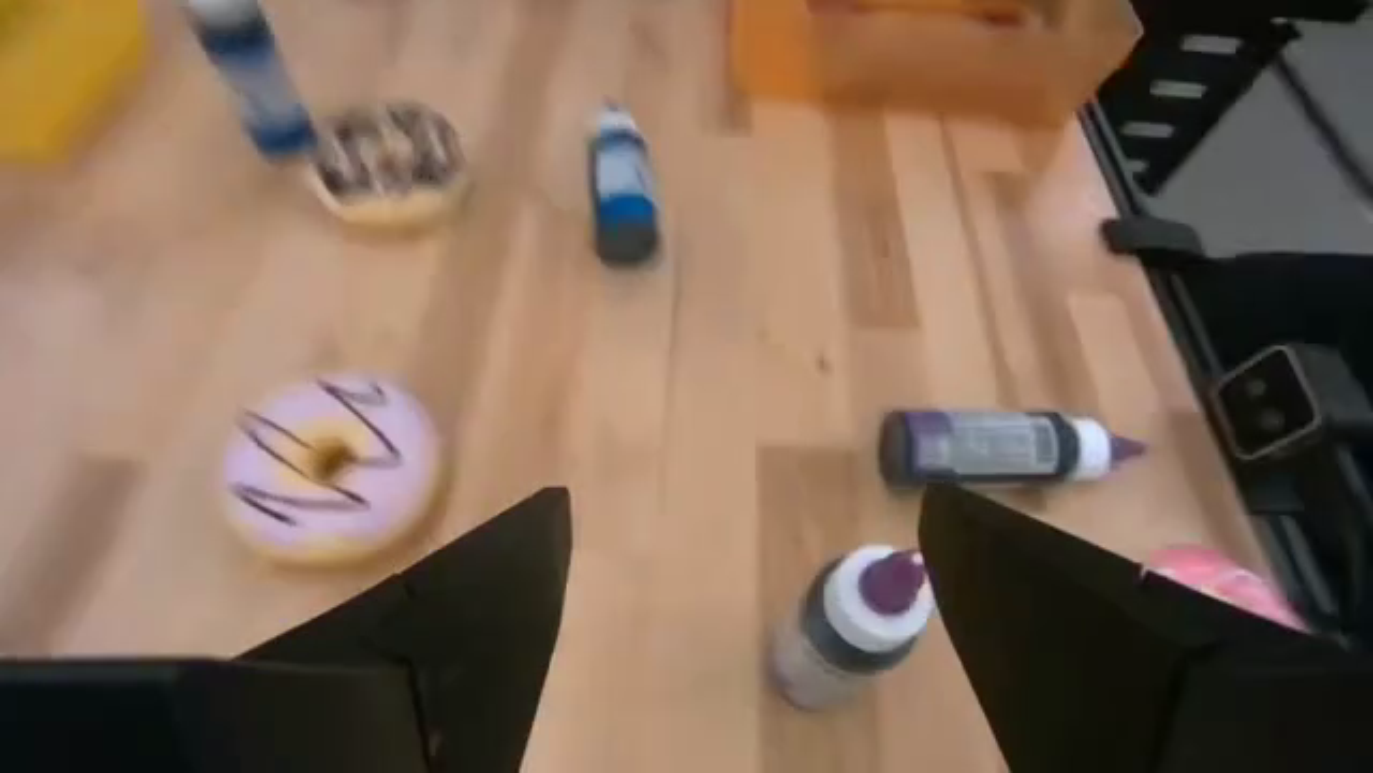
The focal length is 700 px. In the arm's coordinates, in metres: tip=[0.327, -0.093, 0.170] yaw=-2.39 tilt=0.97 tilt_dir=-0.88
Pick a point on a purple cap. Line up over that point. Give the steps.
Purple cap: at (893, 576)
Going straight down, the gripper lands at: (682, 731)
Error right in the image ~ 0.050 m
Error up in the image ~ 0.020 m
Image right, in the arm's axes = (cos(yaw), sin(yaw)) = (cos(-2.39), sin(-2.39)) = (-0.731, -0.683)
Image up, in the arm's axes = (-sin(yaw), cos(yaw)) = (0.683, -0.731)
Move = error right * image right + error up * image up = 0.050 * (-0.731, -0.683) + 0.020 * (0.683, -0.731) = (-0.023, -0.049) m
Goal = tip + move = (0.327, -0.093) + (-0.023, -0.049) = (0.304, -0.142) m
Distance to move = sqrt((-0.023)**2 + (-0.049)**2) = 0.054 m
Lined up before the move (within 0.02 m)? 0.054 >= 0.02, so no
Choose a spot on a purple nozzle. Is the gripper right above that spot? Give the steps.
Purple nozzle: at (1127, 449)
Going straight down, the gripper lands at: (682, 731)
Error right in the image ~ 0.202 m
Error up in the image ~ 0.114 m
Image right, in the arm's axes = (cos(yaw), sin(yaw)) = (cos(-2.39), sin(-2.39)) = (-0.731, -0.683)
Image up, in the arm's axes = (-sin(yaw), cos(yaw)) = (0.683, -0.731)
Move = error right * image right + error up * image up = 0.202 * (-0.731, -0.683) + 0.114 * (0.683, -0.731) = (-0.070, -0.221) m
Goal = tip + move = (0.327, -0.093) + (-0.070, -0.221) = (0.257, -0.314) m
Distance to move = sqrt((-0.070)**2 + (-0.221)**2) = 0.232 m
Lined up (within 0.02 m)? 0.232 >= 0.02, so no
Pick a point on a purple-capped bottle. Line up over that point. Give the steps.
Purple-capped bottle: at (940, 447)
Going straight down, the gripper lands at: (682, 731)
Error right in the image ~ 0.107 m
Error up in the image ~ 0.104 m
Image right, in the arm's axes = (cos(yaw), sin(yaw)) = (cos(-2.39), sin(-2.39)) = (-0.731, -0.683)
Image up, in the arm's axes = (-sin(yaw), cos(yaw)) = (0.683, -0.731)
Move = error right * image right + error up * image up = 0.107 * (-0.731, -0.683) + 0.104 * (0.683, -0.731) = (-0.007, -0.149) m
Goal = tip + move = (0.327, -0.093) + (-0.007, -0.149) = (0.320, -0.242) m
Distance to move = sqrt((-0.007)**2 + (-0.149)**2) = 0.149 m
Lined up before the move (within 0.02 m)? 0.149 >= 0.02, so no
